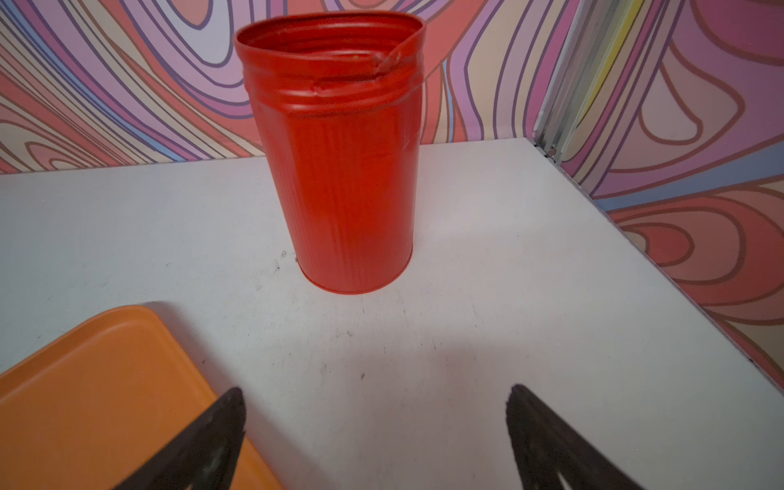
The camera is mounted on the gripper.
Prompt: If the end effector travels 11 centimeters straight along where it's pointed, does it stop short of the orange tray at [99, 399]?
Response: no

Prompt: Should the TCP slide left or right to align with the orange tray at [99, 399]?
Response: For the orange tray at [99, 399], it's left.

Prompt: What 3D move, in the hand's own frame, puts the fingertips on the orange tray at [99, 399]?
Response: The gripper should go 17.3 centimeters to the left, 6.7 centimeters down and 4.7 centimeters forward.

